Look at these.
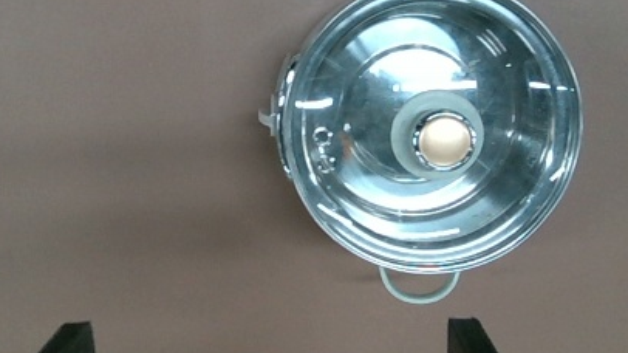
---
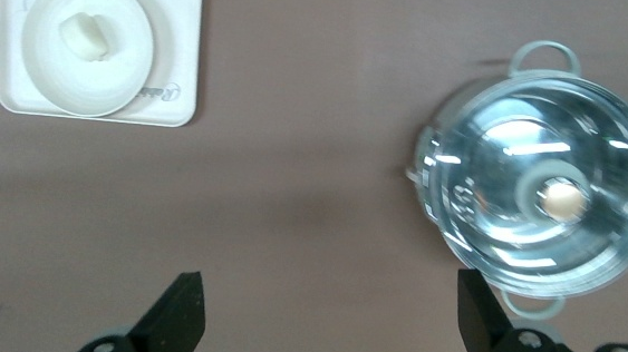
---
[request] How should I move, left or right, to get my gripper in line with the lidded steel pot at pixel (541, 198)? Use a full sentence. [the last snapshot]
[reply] The lateral correction needed for the lidded steel pot at pixel (541, 198) is to the right.
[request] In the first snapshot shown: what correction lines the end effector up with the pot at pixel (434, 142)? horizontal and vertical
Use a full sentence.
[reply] The sideways and vertical offset from the gripper's axis to the pot at pixel (434, 142) is 10.1 cm to the right and 0.7 cm up.
